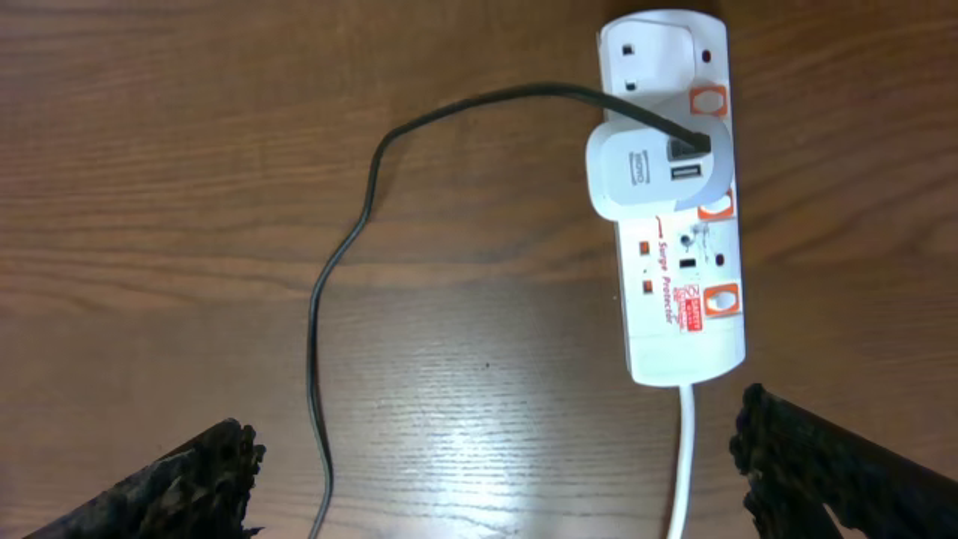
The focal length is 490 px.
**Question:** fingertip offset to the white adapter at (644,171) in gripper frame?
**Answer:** Right 81 millimeters, up 16 millimeters, forward 160 millimeters

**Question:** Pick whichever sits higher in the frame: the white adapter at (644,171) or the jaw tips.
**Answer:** The white adapter at (644,171)

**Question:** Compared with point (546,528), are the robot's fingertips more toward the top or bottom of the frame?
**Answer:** Top

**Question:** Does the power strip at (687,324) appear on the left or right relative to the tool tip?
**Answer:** Right

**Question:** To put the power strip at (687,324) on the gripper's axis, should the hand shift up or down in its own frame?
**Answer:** Down

